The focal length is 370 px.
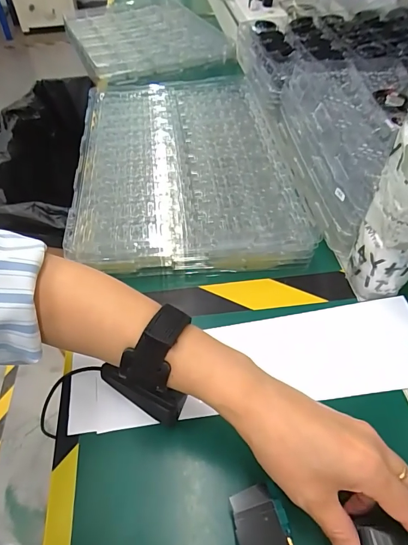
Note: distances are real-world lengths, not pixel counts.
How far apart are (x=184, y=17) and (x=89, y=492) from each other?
100.9 centimetres

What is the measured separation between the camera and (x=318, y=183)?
464 mm

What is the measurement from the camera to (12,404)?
1.065 meters

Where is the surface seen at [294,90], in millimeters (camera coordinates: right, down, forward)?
(134, -274, 578)

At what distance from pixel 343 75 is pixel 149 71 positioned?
1.288ft

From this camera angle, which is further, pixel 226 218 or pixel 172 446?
pixel 226 218

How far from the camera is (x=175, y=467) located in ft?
0.968

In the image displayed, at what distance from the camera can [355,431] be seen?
23.5 centimetres

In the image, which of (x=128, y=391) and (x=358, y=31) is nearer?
(x=128, y=391)

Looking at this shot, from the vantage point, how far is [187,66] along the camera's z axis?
782mm

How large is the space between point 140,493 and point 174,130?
45.1cm

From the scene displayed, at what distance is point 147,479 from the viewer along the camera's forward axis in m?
0.290

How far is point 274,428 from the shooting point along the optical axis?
0.769 ft

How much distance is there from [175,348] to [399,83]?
0.526m

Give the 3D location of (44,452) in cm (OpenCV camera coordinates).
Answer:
(-44.4, 49.8, 100.4)

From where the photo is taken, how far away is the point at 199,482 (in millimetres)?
289

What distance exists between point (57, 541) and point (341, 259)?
37.1 cm

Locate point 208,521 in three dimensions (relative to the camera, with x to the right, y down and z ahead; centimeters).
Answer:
(0.3, 18.2, 27.3)

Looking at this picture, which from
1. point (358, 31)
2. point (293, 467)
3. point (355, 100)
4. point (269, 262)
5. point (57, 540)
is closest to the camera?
point (293, 467)

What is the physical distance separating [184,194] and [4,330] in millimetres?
268

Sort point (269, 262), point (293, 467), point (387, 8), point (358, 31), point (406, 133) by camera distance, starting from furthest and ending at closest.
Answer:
1. point (387, 8)
2. point (358, 31)
3. point (269, 262)
4. point (406, 133)
5. point (293, 467)

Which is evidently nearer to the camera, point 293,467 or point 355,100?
point 293,467

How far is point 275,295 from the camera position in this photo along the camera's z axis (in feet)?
1.329
